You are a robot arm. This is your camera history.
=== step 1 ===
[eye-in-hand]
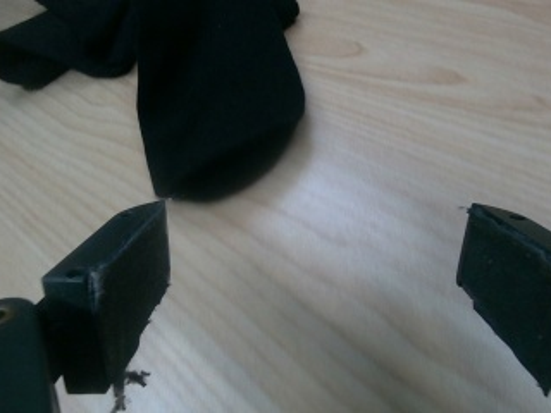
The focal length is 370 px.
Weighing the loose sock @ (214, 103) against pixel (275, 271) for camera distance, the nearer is pixel (275, 271).
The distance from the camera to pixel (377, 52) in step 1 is 184 mm.
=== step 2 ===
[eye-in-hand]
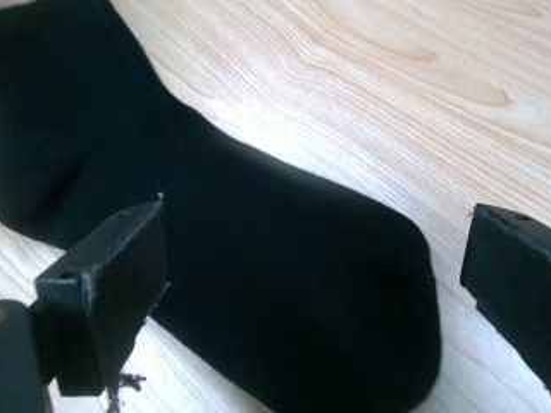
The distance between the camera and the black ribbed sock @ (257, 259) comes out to 145 mm.
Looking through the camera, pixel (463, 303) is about 139 mm away.
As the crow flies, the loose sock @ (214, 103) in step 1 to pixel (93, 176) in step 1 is 71 mm.
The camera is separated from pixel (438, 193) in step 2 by 159 mm.
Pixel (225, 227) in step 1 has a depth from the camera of 155 mm.
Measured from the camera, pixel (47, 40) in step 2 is 200 mm away.
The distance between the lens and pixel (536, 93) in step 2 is 177 mm.
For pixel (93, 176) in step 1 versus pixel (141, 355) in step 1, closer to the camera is pixel (141, 355) in step 1.
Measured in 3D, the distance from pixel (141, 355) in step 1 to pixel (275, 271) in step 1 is 58 mm.
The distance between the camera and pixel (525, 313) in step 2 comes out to 76 mm.
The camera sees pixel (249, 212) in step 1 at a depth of 156 mm.
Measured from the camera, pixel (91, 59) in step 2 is 195 mm away.
